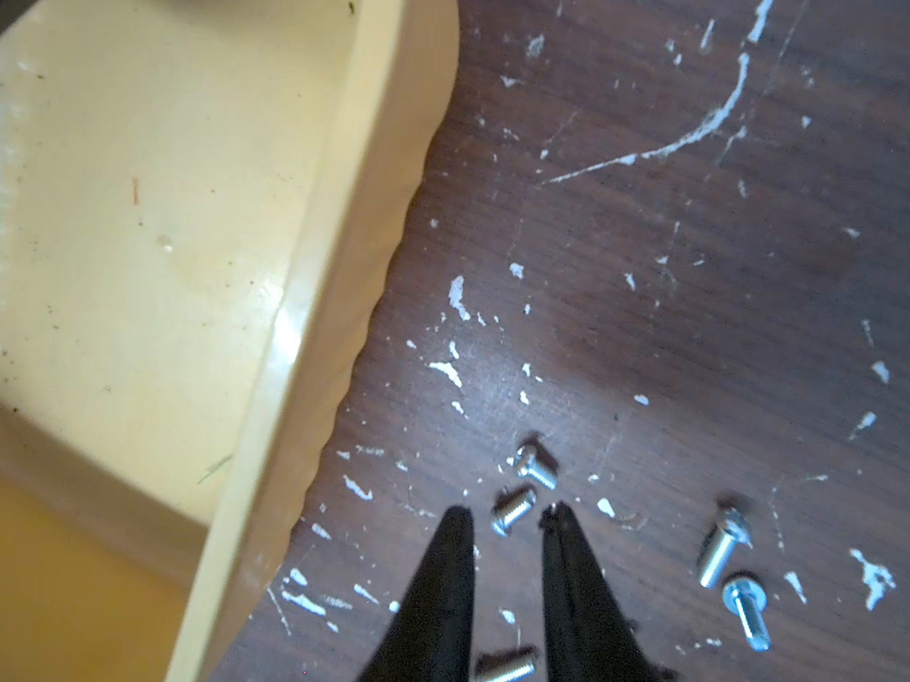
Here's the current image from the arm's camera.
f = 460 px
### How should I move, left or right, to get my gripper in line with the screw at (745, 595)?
right

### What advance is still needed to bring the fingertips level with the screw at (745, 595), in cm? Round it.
2 cm

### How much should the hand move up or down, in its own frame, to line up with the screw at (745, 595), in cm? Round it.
5 cm down

